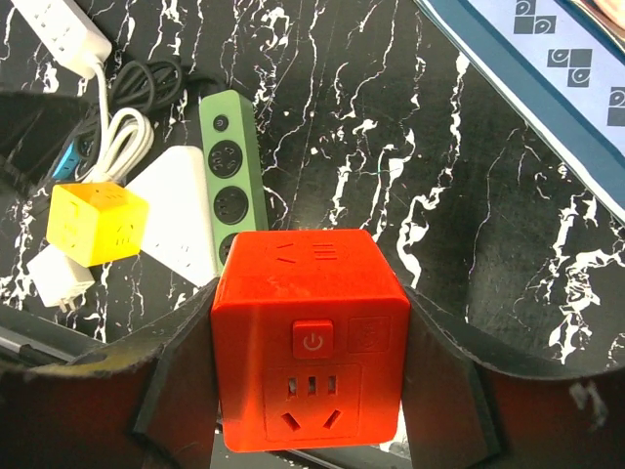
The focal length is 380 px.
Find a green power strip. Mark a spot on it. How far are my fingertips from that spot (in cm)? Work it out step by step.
Where the fingertips would meet: pixel (311, 288), depth ≈ 14.9 cm
Green power strip: pixel (227, 114), depth ≈ 36.5 cm
Ahead = object depth - fingertip depth = 36.5 - 14.9 = 21.6 cm
Right of the fingertips ≈ -8.4 cm
Down from the fingertips ≈ -13.8 cm
Total distance = √(ahead² + right² + down²) = √(21.6² + (-8.4)² + (-13.8)²) = 27.0 cm
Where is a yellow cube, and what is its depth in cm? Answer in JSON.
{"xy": [96, 224], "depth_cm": 33.0}
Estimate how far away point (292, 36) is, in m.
0.378
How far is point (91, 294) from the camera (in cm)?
44.7
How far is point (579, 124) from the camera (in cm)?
30.2
